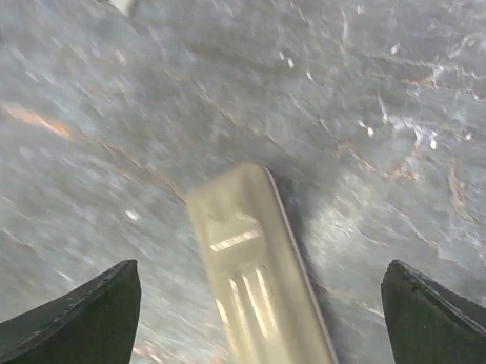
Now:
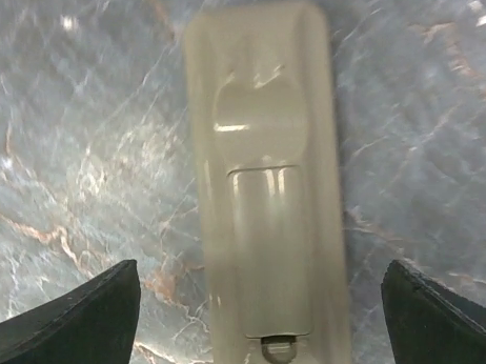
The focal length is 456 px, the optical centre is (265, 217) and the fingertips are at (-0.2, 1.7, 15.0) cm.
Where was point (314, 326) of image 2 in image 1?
out of view
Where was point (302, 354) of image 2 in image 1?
out of view
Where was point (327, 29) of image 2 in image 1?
[267, 173]
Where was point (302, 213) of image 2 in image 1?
[275, 292]
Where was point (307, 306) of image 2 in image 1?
[294, 357]
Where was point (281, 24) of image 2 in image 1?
[233, 181]
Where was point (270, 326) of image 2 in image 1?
out of view
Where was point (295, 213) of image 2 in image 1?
[270, 293]
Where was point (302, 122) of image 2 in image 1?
[259, 233]
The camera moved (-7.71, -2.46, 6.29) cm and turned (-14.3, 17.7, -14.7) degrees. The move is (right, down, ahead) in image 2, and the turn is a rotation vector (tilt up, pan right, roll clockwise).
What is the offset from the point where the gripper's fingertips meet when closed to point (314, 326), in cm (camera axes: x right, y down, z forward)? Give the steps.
Match in image 1: out of view, so can't triangulate
Depth by eye ≈ 15.2 cm
Right of the camera = (x − centre x) × depth ÷ focal length = (314 − 265) × 15.2 ÷ 456 = 1.6 cm
Down from the camera = (y − centre y) × depth ÷ focal length = (326 − 217) × 15.2 ÷ 456 = 3.6 cm
From the fingertips = (right, down, depth) − fingertips = (1.6, 3.6, 15.2) − (-0.2, 1.7, 15.0) = (1.8, 1.9, 0.2) cm
If I closed now, would that point be between the fingertips? maybe
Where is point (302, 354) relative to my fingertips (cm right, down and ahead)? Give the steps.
Match in image 1: out of view, so can't triangulate
Depth by eye ≈ 15.3 cm
Right of the camera = (x − centre x) × depth ÷ focal length = (302 − 265) × 15.3 ÷ 456 = 1.2 cm
Down from the camera = (y − centre y) × depth ÷ focal length = (354 − 217) × 15.3 ÷ 456 = 4.6 cm
From the fingertips = (right, down, depth) − fingertips = (1.2, 4.6, 15.3) − (-0.2, 1.7, 15.0) = (1.4, 2.9, 0.3) cm
If I closed now, would that point be between the fingertips? no
